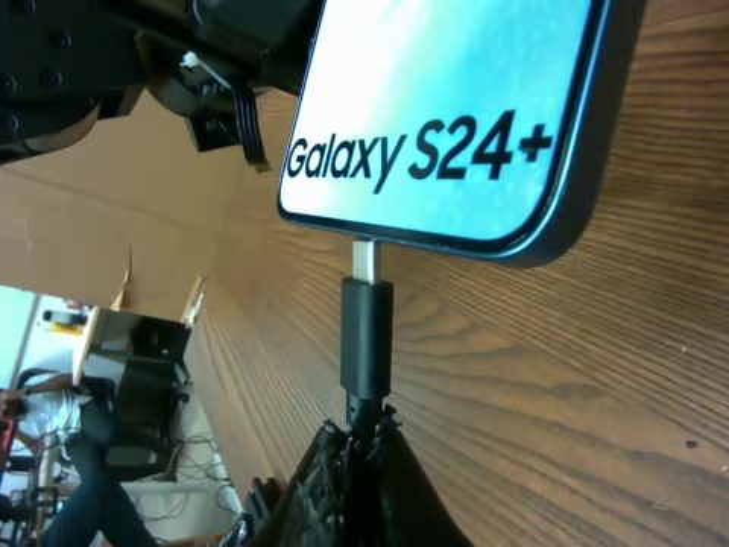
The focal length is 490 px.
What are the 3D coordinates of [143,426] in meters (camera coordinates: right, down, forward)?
(-1.350, 0.933, 3.022)

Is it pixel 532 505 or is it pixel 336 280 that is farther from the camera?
pixel 336 280

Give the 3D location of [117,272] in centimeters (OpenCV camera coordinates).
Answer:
(-34.2, -0.1, 68.7)

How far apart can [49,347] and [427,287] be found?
11.638 ft

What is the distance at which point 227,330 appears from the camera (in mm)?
627

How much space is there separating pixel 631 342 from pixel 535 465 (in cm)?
7.0

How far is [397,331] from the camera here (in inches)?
12.89

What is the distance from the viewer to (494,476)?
235 mm

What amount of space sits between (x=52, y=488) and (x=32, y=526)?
162 mm

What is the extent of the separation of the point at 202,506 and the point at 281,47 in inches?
106.92

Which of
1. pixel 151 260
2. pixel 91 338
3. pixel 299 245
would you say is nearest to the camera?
pixel 299 245

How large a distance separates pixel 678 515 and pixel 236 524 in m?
0.339

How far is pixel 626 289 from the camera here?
0.663ft

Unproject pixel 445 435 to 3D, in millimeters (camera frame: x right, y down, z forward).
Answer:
(44, 88, 268)

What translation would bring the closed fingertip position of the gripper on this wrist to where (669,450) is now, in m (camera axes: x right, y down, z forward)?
(0.109, 0.029, 0.080)

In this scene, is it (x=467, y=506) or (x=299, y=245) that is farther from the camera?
(x=299, y=245)

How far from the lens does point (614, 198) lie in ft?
0.710

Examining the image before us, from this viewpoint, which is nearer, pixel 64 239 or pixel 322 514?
pixel 322 514

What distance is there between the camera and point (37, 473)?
7.362ft

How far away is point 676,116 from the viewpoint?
0.659 ft

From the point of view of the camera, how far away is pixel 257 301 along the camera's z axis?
0.560 meters

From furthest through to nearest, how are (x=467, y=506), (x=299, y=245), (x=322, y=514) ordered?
(x=299, y=245)
(x=467, y=506)
(x=322, y=514)

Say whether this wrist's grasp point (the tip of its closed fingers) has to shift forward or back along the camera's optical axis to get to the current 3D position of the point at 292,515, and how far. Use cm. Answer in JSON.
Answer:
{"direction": "back", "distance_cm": 3.4}

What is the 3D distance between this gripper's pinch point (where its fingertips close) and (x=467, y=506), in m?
0.178

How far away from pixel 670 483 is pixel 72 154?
0.692 m

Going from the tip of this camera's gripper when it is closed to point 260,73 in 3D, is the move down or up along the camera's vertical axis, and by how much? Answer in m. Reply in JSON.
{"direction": "up", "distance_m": 0.090}

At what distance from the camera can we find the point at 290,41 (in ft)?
0.424
